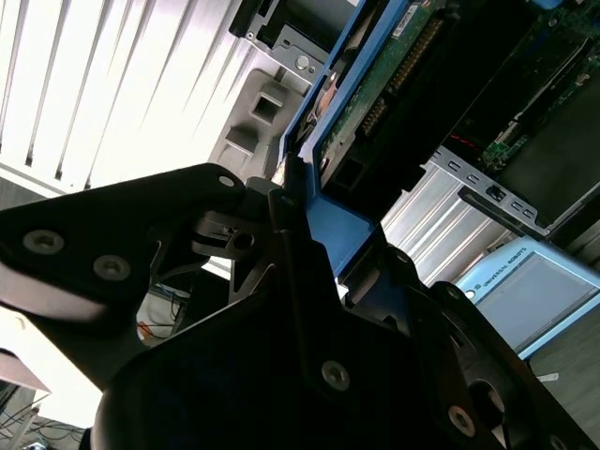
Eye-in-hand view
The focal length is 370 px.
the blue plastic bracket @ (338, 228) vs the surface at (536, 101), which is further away The surface at (536, 101)
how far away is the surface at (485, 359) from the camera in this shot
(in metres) 0.099 m
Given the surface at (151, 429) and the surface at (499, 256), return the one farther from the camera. The surface at (499, 256)
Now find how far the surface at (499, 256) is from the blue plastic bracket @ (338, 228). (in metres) 0.475 m
